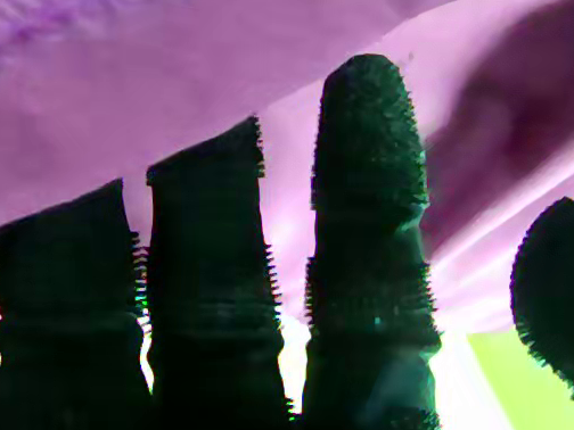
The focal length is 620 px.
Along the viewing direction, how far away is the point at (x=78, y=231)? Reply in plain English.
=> In this image, the depth of the point at (x=78, y=231) is roughly 9.2 centimetres.
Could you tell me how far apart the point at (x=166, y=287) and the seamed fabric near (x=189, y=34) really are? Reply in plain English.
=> The seamed fabric near (x=189, y=34) lies at a distance from the point at (x=166, y=287) of about 3.9 centimetres.
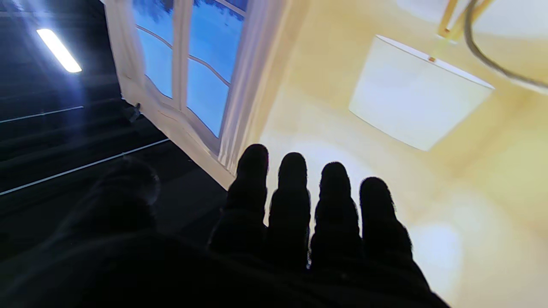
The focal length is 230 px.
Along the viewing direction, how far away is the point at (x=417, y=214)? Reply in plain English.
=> In this image, the depth of the point at (x=417, y=214) is roughly 56.1 centimetres.
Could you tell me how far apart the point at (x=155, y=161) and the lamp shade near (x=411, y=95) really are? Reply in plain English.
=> The lamp shade near (x=411, y=95) lies at a distance from the point at (x=155, y=161) of about 289.0 centimetres.
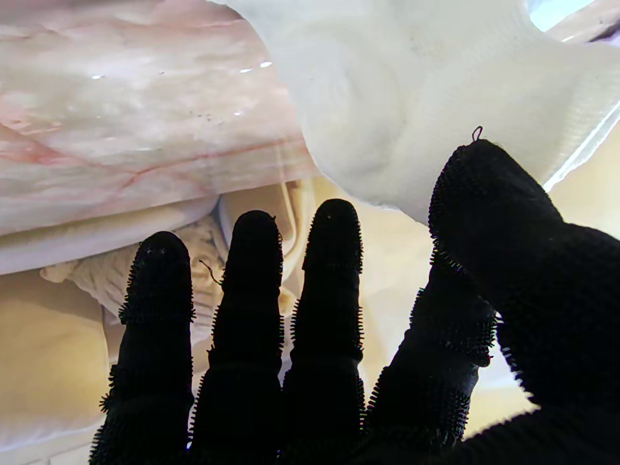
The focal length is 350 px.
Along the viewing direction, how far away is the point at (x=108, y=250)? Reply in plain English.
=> In this image, the depth of the point at (x=108, y=250) is roughly 46.4 centimetres.
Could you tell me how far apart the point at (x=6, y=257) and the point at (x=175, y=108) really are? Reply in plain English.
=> The point at (x=175, y=108) lies at a distance from the point at (x=6, y=257) of about 38.6 centimetres.
